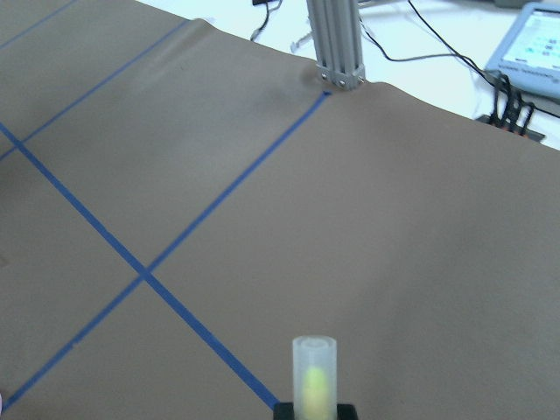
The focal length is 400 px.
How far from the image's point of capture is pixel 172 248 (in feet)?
1.71

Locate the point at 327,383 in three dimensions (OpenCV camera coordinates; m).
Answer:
(0.017, 0.064, 0.147)

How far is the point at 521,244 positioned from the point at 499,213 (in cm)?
4.4

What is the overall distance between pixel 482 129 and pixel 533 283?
23.7 cm

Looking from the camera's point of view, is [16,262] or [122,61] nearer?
[16,262]

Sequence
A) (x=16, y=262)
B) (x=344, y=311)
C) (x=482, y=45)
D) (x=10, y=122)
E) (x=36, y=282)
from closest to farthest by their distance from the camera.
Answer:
(x=344, y=311) → (x=36, y=282) → (x=16, y=262) → (x=482, y=45) → (x=10, y=122)

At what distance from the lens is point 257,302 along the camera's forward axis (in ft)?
1.45

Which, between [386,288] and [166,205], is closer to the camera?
[386,288]

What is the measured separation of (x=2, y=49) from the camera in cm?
116.3

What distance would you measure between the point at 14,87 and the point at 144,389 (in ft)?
2.90

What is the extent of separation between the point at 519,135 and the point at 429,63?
0.25m

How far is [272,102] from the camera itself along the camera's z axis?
692 mm

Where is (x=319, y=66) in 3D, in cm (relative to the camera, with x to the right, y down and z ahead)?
(6.6, -23.6, 67.4)

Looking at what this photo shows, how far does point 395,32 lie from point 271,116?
356 mm

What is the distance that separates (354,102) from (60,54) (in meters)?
0.82

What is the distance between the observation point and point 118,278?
508 millimetres

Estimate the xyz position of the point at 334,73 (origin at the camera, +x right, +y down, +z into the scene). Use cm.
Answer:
(8.9, -22.1, 65.8)

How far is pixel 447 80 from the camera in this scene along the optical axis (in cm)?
66.8

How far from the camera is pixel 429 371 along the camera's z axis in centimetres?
36.1

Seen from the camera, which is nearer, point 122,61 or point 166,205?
point 166,205

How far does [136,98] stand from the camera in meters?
0.80

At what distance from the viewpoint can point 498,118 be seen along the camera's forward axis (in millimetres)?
577

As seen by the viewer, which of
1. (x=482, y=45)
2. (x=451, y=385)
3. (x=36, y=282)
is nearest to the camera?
(x=451, y=385)
